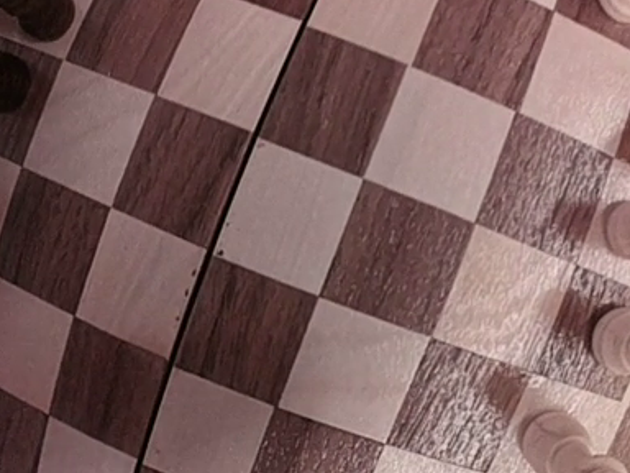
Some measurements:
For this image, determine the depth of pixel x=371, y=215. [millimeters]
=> Looks like 141 millimeters.
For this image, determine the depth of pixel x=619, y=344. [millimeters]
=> Looks like 129 millimeters.
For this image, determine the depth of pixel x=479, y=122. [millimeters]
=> Looks like 139 millimeters.
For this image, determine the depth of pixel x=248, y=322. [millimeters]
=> Looks like 143 millimeters.
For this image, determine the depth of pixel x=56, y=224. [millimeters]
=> Looks like 144 millimeters.
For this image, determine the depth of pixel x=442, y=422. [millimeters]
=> Looks like 143 millimeters.
